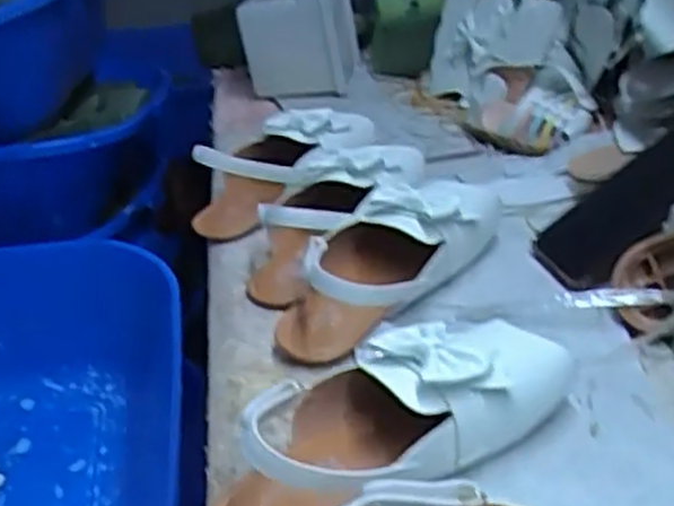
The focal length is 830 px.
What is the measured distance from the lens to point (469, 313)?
569 millimetres

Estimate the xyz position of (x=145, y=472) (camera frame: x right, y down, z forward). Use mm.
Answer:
(-215, 247, 938)

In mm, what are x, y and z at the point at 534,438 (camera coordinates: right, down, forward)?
(109, 103, 451)

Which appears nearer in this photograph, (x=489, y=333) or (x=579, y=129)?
(x=489, y=333)

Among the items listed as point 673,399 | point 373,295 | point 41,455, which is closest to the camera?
point 673,399

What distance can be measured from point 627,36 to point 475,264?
26.9 cm

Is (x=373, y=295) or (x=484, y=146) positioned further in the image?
(x=484, y=146)

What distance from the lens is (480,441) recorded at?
0.436 m

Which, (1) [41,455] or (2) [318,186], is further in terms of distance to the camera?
(1) [41,455]

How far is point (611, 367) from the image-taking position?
50.7 cm

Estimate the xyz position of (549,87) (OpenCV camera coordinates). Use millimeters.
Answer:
(199, -155, 766)

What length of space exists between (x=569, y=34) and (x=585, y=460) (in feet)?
1.533

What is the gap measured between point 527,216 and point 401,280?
0.677 ft

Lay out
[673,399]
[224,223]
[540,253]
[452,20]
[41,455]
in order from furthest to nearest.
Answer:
[41,455]
[452,20]
[224,223]
[540,253]
[673,399]

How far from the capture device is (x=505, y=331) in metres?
0.482

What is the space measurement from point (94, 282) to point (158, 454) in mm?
218

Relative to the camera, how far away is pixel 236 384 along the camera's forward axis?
54.3 cm

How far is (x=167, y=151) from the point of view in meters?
1.321

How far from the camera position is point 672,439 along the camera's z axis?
1.474 feet

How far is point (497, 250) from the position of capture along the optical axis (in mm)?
633

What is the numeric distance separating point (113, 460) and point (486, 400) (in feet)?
2.076

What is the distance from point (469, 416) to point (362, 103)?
628mm

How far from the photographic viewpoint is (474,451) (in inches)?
17.11
